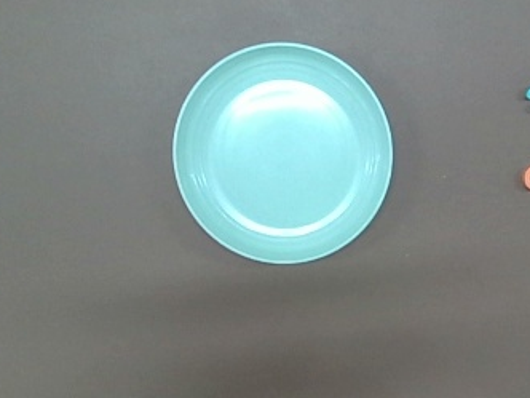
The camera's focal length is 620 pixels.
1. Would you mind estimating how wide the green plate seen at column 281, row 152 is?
0.199 m
